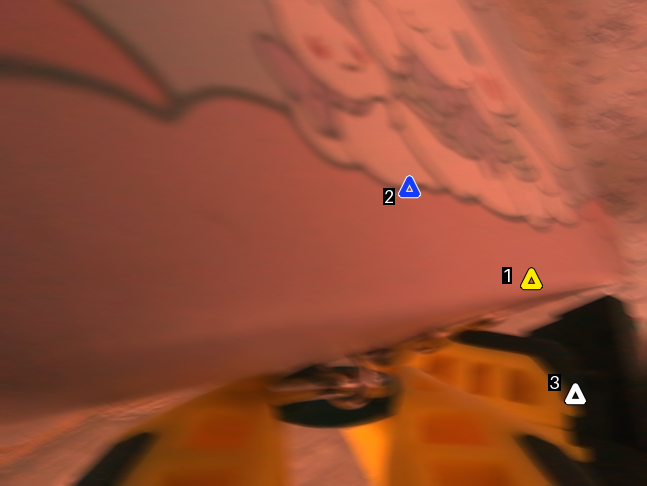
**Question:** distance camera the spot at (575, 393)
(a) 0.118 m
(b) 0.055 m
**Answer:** a

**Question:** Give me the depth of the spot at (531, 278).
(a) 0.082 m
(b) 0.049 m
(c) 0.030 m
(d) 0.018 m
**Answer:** a

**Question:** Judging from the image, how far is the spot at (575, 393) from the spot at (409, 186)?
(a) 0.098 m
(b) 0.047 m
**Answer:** a

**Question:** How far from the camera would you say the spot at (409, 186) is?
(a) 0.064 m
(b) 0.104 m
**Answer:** a

